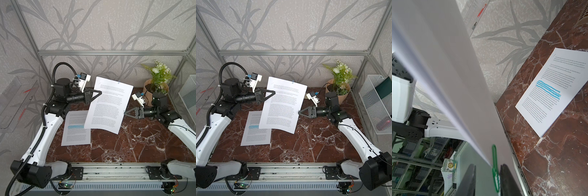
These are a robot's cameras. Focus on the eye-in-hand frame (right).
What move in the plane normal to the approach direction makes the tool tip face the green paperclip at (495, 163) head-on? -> Approximately 0.5 centimeters right and 1.0 centimeters up.
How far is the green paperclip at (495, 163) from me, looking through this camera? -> About 8.9 centimeters.
